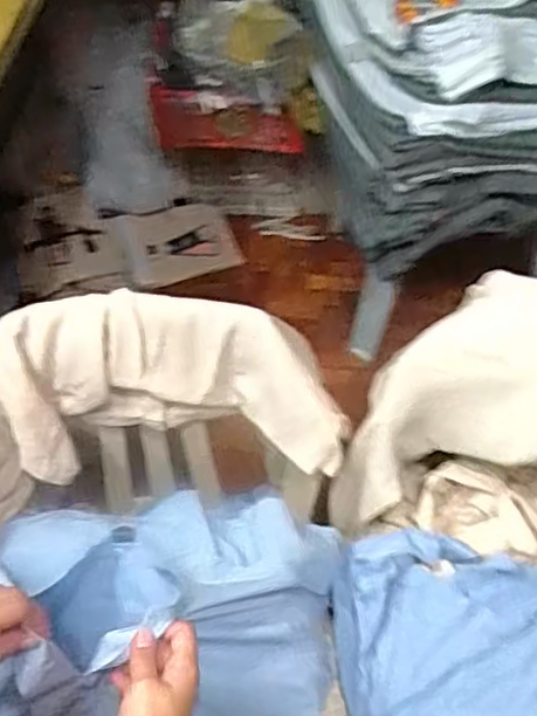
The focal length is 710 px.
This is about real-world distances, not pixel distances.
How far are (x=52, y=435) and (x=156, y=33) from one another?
125.7cm

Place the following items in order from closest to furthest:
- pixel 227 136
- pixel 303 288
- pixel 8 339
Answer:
pixel 8 339 → pixel 227 136 → pixel 303 288

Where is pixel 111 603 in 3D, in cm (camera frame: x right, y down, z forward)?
(-15.9, 24.9, 71.3)

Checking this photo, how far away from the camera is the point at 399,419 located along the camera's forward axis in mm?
775

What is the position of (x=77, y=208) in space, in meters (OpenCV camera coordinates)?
(-0.493, -0.384, 1.880)

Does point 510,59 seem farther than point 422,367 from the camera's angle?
Yes

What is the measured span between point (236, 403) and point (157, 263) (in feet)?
3.738

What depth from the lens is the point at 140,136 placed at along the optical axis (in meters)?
1.754

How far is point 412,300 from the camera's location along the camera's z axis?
1630mm

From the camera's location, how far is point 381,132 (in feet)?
3.859

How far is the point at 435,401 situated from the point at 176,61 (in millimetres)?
1034

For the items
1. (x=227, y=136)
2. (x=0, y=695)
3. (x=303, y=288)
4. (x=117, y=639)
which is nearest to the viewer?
(x=117, y=639)

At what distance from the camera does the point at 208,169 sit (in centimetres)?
191.9

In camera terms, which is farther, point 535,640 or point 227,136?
point 227,136

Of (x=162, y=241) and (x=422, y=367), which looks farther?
(x=162, y=241)

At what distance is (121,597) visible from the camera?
716 mm

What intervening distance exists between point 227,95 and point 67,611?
3.642 ft

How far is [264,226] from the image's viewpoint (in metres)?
1.967

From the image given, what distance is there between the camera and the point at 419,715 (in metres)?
0.780

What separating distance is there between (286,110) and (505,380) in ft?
3.128

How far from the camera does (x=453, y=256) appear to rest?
156.5cm

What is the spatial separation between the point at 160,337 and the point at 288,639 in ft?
1.100

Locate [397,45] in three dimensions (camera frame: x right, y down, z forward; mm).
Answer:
(205, -496, 1164)
